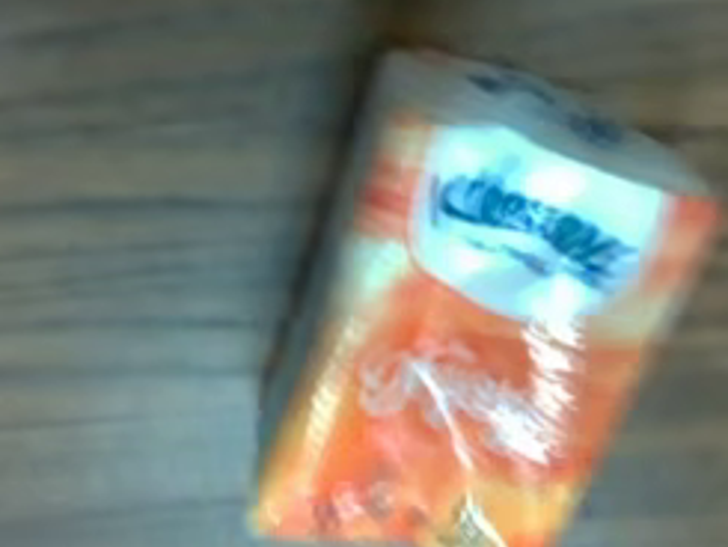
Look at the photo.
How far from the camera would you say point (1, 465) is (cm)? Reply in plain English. Around 18.3 cm.
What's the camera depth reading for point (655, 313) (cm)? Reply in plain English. Roughly 13.2 cm from the viewpoint.
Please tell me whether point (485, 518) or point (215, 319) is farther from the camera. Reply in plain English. Point (215, 319) is more distant.
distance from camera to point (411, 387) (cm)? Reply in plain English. 13.5 cm from the camera.
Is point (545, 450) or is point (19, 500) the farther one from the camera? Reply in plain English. Point (19, 500).
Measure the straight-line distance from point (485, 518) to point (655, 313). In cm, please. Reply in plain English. My estimate is 4.1 cm.
